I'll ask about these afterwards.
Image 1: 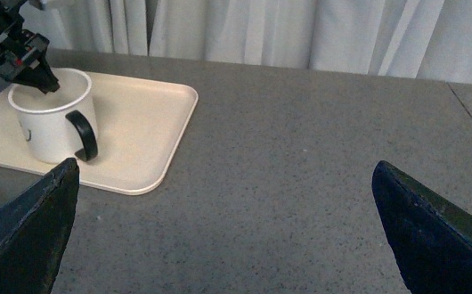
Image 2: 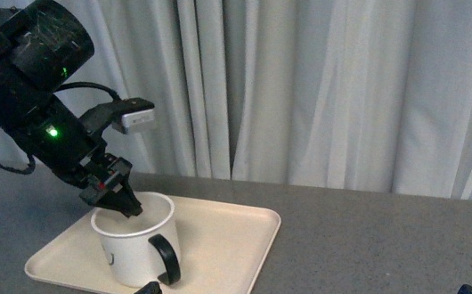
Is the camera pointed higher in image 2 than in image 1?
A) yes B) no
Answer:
A
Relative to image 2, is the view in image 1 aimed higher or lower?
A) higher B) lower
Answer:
B
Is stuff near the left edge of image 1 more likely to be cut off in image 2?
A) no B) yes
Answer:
A
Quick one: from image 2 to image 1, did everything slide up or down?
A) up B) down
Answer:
A
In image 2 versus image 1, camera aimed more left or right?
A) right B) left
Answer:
B
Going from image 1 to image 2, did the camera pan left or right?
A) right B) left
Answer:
B
